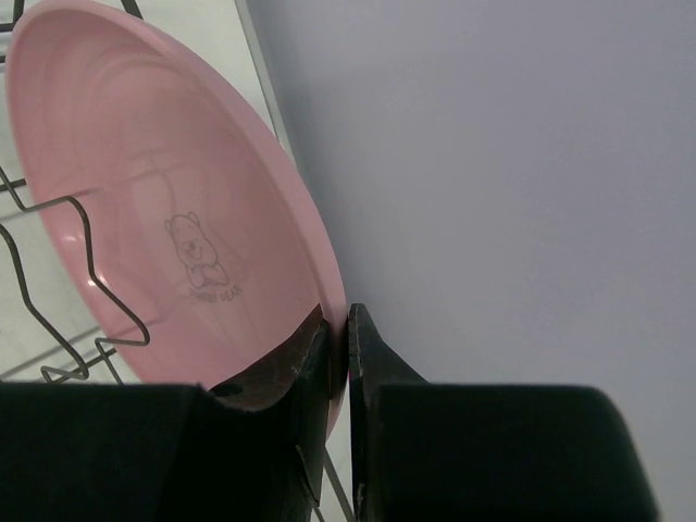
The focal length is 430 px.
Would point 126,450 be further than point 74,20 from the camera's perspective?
No

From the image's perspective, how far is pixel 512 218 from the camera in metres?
0.293

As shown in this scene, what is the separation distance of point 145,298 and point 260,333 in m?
0.076

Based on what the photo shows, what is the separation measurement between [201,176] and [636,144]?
0.220 metres

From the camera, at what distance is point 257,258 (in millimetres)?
167

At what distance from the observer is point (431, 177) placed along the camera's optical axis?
1.070ft

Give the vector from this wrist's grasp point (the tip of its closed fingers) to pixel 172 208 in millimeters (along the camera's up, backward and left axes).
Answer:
(41, -37, 75)

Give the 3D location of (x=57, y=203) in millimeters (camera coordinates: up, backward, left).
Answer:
(26, -204, 145)

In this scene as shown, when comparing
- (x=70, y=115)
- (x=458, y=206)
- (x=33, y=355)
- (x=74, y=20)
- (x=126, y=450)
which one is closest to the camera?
(x=126, y=450)

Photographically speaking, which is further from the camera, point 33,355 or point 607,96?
point 33,355

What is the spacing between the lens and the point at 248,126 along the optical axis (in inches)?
4.88

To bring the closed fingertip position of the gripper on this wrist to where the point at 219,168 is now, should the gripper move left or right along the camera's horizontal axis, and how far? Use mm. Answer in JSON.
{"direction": "left", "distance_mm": 47}

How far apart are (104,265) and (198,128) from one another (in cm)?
10.5

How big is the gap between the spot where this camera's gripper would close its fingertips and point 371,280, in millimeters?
271

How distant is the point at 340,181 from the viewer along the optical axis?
1.288ft

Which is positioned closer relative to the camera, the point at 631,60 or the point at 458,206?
the point at 631,60

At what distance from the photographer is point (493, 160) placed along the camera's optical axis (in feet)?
0.936

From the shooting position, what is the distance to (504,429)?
3.2 cm

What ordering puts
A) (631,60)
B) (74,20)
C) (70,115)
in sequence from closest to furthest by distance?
(74,20), (70,115), (631,60)

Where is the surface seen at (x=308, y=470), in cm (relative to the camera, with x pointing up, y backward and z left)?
(-3.6, -7.1, 0.8)

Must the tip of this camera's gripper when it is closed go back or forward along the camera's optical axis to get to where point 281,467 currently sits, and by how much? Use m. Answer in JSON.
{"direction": "back", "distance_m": 0.092}

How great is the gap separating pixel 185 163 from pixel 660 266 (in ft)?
0.841

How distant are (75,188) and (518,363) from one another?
0.320 metres

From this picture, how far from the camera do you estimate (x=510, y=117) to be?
0.266 meters

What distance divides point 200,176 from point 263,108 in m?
0.199

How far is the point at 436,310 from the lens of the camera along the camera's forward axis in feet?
1.237

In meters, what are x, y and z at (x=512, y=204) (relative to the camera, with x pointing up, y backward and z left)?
(0.036, -0.288, -0.105)
